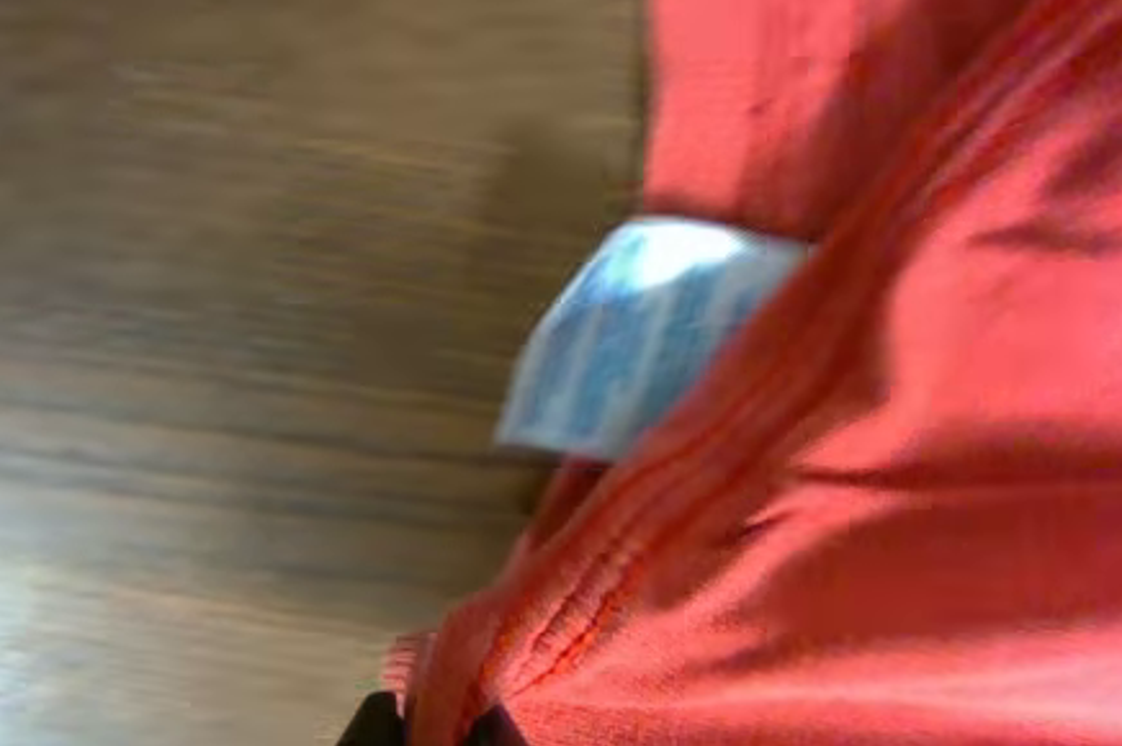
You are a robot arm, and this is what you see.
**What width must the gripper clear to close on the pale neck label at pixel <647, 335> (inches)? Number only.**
0.9

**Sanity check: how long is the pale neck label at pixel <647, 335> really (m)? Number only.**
0.041

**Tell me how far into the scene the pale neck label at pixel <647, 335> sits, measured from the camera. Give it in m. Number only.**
0.117

